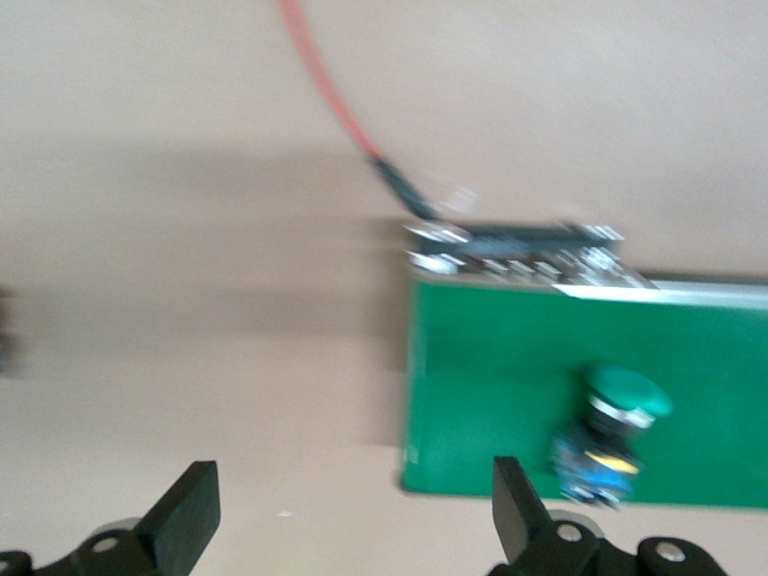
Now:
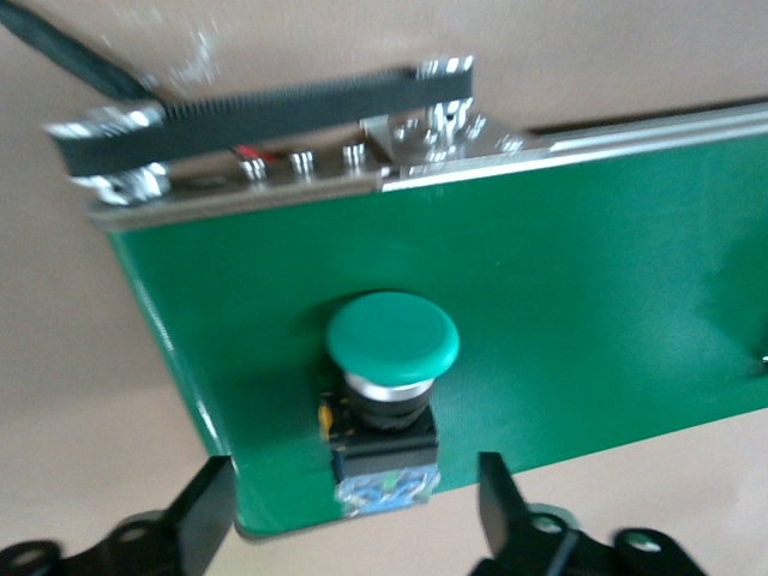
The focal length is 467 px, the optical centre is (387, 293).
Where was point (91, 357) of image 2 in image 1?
[334, 351]
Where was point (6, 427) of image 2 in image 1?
[267, 383]
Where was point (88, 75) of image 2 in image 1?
[407, 200]
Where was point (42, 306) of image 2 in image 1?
[324, 314]
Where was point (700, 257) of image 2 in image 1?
[750, 375]
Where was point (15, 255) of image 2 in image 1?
[325, 281]
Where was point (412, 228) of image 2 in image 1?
[572, 315]
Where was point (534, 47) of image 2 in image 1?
[656, 226]
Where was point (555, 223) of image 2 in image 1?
[654, 331]
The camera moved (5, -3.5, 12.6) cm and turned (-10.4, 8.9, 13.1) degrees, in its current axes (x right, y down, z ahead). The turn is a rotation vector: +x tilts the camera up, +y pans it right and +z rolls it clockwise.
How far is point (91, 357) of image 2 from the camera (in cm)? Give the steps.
Same point in image 1: (334, 351)
Lens distortion: small
Without the rotation = (334, 351) rotated by (10.4, -8.9, -13.1) degrees = (265, 286)
Parallax in x = 265 - 91 = 174 px
Pixels from centre = 265 - 387 = -122 px
Depth = (focal length * move right - pixels from centre * move ahead) / parallax = (467 * 5 - (-122) * 12.6) / 174 = (2335 - (-1537.2)) / 174 = 3872.2 / 174 = 22.3 cm
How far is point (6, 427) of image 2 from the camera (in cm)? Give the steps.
Same point in image 1: (267, 383)
Lens distortion: small
Without the rotation = (267, 383) rotated by (10.4, -8.9, -13.1) degrees = (205, 334)
Parallax in x = 205 - 6 = 199 px
Pixels from centre = 205 - 387 = -182 px
Depth = (focal length * move right - pixels from centre * move ahead) / parallax = (467 * 5 - (-182) * 12.6) / 199 = (2335 - (-2293.2)) / 199 = 4628.2 / 199 = 23.3 cm
